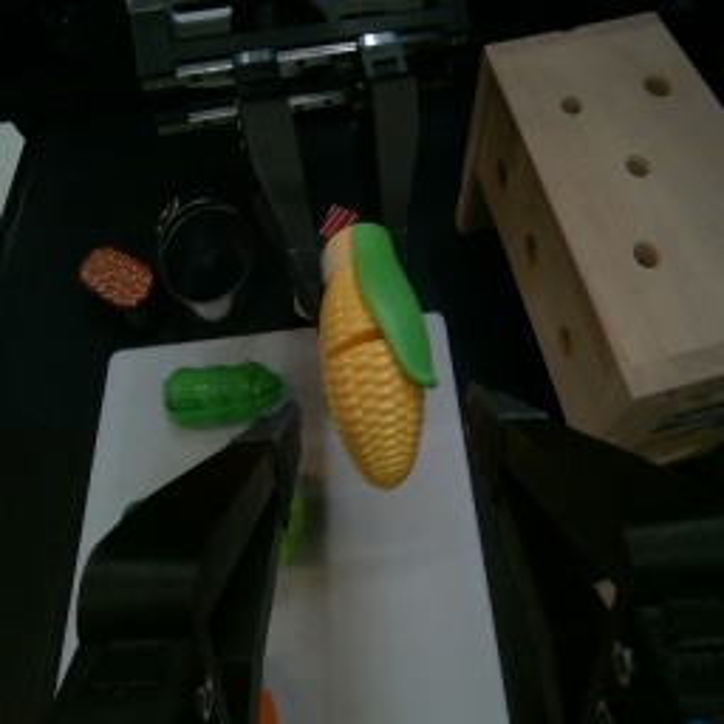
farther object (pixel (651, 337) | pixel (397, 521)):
pixel (397, 521)
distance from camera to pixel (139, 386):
350mm
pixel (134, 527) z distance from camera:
80mm
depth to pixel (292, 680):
266mm
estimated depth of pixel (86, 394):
347mm
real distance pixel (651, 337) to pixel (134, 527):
226mm
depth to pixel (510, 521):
118mm
